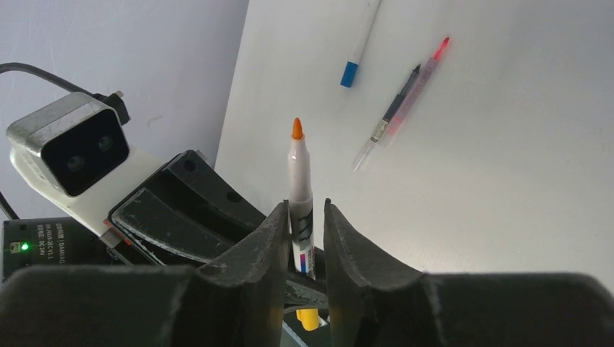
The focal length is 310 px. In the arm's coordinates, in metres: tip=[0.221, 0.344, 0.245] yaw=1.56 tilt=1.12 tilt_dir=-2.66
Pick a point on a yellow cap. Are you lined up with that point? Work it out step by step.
Yellow cap: pixel (312, 318)
Going straight down, the gripper lands at: (470, 194)
Error right in the image: about -0.035 m
Error up in the image: about -0.076 m
Image right, in the arm's axes = (cos(yaw), sin(yaw)) = (cos(1.56), sin(1.56)) = (0.011, 1.000)
Image up, in the arm's axes = (-sin(yaw), cos(yaw)) = (-1.000, 0.011)
Move = error right * image right + error up * image up = -0.035 * (0.011, 1.000) + (-0.076) * (-1.000, 0.011) = (0.076, -0.036) m
Goal = tip + move = (0.221, 0.344) + (0.076, -0.036) = (0.297, 0.308) m
Length of the move = sqrt(0.076^2 + (-0.036)^2) = 0.084 m
Lined up (within 0.02 m)? 0.084 >= 0.02, so no
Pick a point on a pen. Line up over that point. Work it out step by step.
Pen: pixel (299, 166)
Going straight down, the gripper lands at: (470, 194)
Error right in the image: about 0.023 m, after correcting for the viewing angle (in raw pixels, the point is left of the landing spot)
Error up in the image: about 0.018 m
Image right, in the arm's axes = (cos(yaw), sin(yaw)) = (cos(1.56), sin(1.56)) = (0.011, 1.000)
Image up, in the arm's axes = (-sin(yaw), cos(yaw)) = (-1.000, 0.011)
Move = error right * image right + error up * image up = 0.023 * (0.011, 1.000) + 0.018 * (-1.000, 0.011) = (-0.018, 0.023) m
Goal = tip + move = (0.221, 0.344) + (-0.018, 0.023) = (0.203, 0.367) m
Length of the move = sqrt((-0.018)^2 + 0.023^2) = 0.029 m
Already lined up (within 0.02 m)? 0.029 >= 0.02, so no
